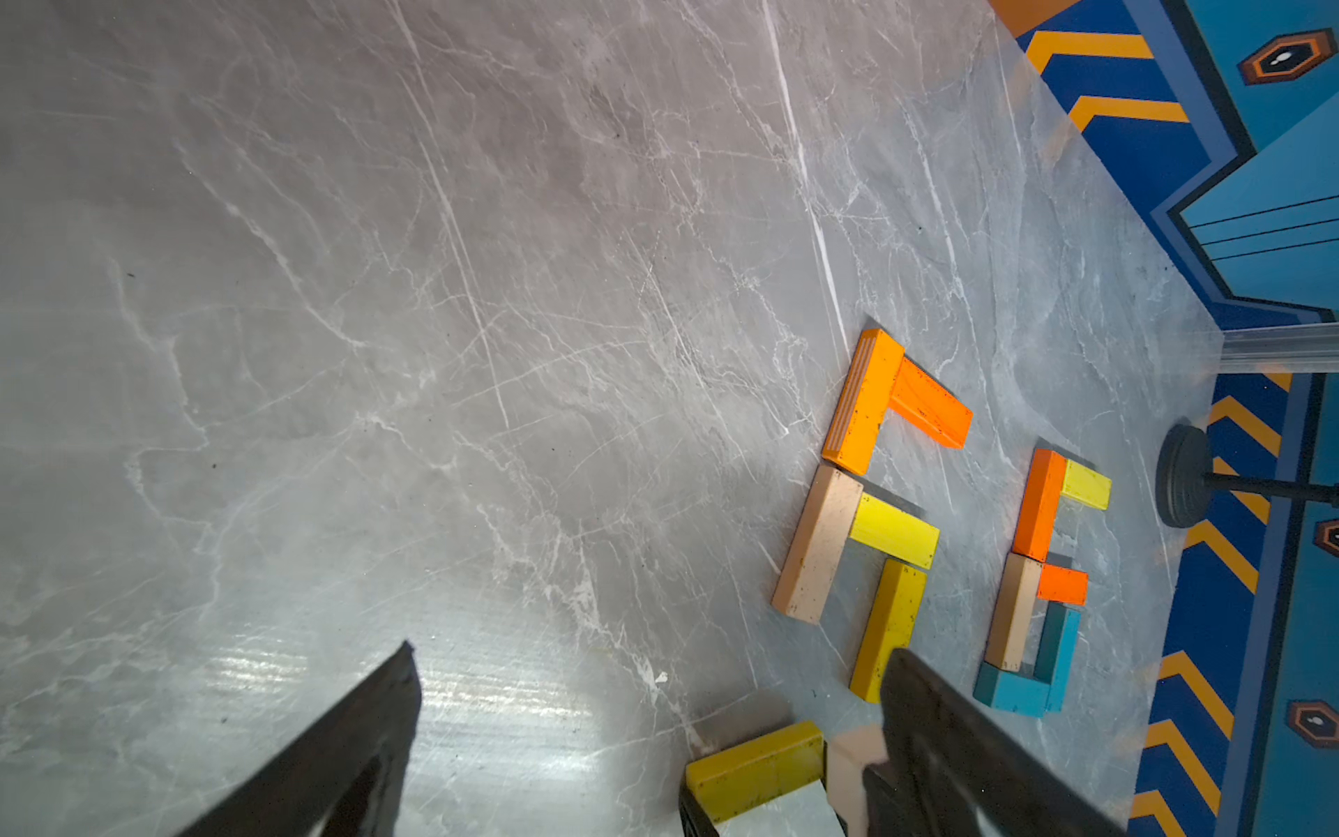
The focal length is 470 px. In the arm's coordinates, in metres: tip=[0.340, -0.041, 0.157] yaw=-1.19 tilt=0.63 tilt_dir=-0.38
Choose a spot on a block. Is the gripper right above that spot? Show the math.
Block: at (834, 492)
Spot straight below the gripper: (519, 519)
Offset right in the picture: about 0.188 m
Offset up in the picture: about -0.002 m
Picture right, in the arm's axes = (cos(yaw), sin(yaw)) = (cos(-1.19), sin(-1.19)) = (0.372, -0.928)
Picture up, in the arm's axes = (-sin(yaw), cos(yaw)) = (0.928, 0.372)
Move = offset right * picture right + offset up * picture up = 0.188 * (0.372, -0.928) + (-0.002) * (0.928, 0.372) = (0.068, -0.175) m
Goal = tip + move = (0.340, -0.041) + (0.068, -0.175) = (0.408, -0.216) m
Distance to move = sqrt(0.068^2 + (-0.175)^2) = 0.188 m
Lined up (within 0.02 m)? 0.188 >= 0.02, so no
